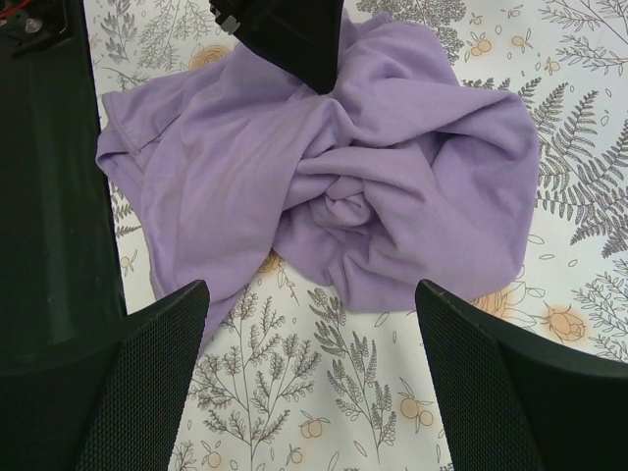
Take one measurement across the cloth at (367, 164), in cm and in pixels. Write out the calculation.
True span ≈ 29.9 cm
Opposite edges: (131, 205), (536, 135)
Span in pixels = √((536 − 131)² + (205 − 135)²) = 411 px
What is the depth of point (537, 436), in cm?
6.9
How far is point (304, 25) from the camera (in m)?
0.217
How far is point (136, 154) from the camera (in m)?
0.316
